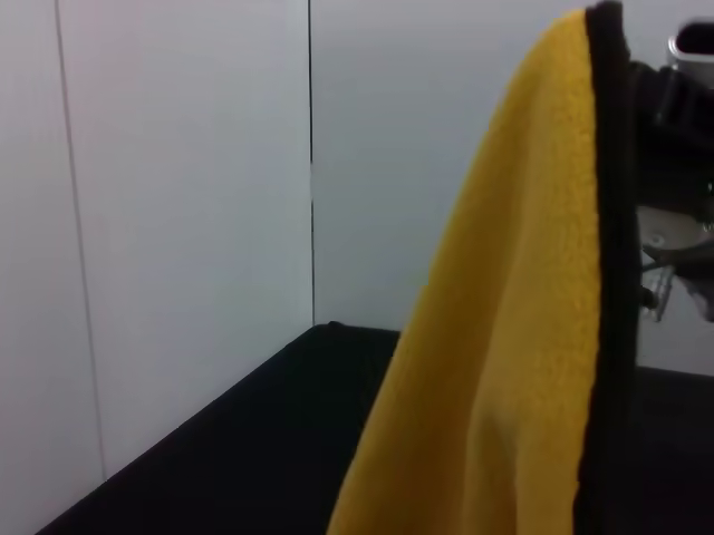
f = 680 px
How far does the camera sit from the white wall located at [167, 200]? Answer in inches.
23.8 inches from the camera.
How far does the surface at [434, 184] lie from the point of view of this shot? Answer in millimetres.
Looks like 820 millimetres.
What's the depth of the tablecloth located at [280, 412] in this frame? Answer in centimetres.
65.7 centimetres from the camera.
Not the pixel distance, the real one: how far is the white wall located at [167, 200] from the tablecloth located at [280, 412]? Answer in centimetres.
Around 22.8 centimetres, point to point.
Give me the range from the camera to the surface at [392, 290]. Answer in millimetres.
861 millimetres, roughly.
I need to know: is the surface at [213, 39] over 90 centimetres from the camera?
No
